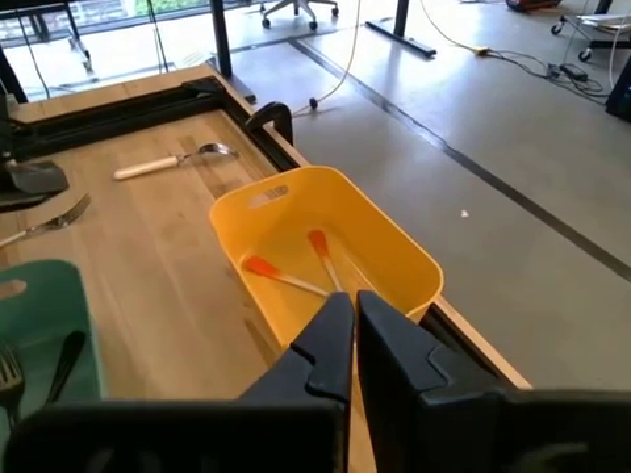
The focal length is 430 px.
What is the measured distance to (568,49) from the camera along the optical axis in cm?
317.7

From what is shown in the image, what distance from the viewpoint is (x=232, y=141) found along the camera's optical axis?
639 millimetres

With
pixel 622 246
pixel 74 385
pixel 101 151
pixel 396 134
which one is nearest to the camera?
pixel 74 385

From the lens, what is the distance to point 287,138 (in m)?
0.678

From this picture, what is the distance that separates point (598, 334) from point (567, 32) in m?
2.995

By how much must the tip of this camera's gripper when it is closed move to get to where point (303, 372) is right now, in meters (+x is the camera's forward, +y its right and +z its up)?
(-0.045, -0.012, -0.002)

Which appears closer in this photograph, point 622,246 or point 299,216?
point 299,216

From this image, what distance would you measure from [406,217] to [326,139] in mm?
703

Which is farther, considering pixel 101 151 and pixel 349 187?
pixel 101 151

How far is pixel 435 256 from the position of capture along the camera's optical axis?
66.24 inches

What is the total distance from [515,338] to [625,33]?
9.655ft

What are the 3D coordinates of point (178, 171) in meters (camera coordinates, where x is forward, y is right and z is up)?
(0.585, -0.189, 0.090)

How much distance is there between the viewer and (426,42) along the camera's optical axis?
326.1 centimetres

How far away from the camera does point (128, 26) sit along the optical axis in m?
3.383

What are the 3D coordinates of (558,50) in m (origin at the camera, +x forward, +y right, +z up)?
(3.176, 1.813, 1.393)

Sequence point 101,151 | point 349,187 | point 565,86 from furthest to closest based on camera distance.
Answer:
1. point 565,86
2. point 101,151
3. point 349,187

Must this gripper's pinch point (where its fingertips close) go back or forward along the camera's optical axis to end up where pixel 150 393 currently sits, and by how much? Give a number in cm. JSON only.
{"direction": "forward", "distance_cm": 24.9}

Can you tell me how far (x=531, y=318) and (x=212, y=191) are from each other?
132.4 cm

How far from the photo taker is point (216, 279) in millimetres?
450

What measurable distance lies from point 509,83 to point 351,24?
1441mm

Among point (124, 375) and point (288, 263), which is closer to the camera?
point (124, 375)

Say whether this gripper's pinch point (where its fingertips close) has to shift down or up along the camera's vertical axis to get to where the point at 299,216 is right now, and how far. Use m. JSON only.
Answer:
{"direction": "up", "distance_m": 0.042}

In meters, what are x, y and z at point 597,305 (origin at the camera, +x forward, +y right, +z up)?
(1.524, 1.011, -0.248)

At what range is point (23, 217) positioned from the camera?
0.512 meters

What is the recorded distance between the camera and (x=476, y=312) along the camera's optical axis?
1498mm

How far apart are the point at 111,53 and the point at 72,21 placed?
40.5cm

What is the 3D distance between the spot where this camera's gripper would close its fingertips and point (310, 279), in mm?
339
